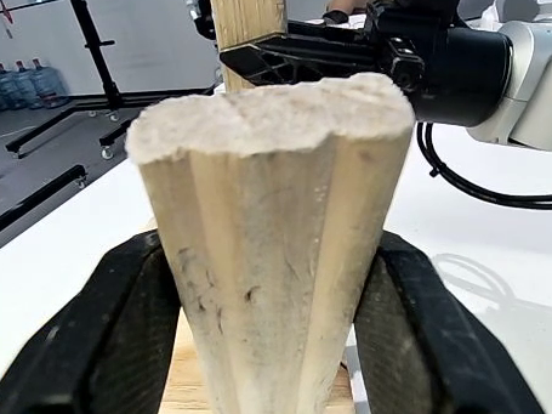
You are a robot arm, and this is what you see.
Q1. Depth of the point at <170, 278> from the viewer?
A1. 0.081 meters

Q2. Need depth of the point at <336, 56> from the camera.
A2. 0.181 meters

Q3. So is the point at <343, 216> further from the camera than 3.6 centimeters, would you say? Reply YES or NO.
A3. YES

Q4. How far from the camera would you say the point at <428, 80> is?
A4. 0.183 meters

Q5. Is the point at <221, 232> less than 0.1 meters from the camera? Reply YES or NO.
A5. YES

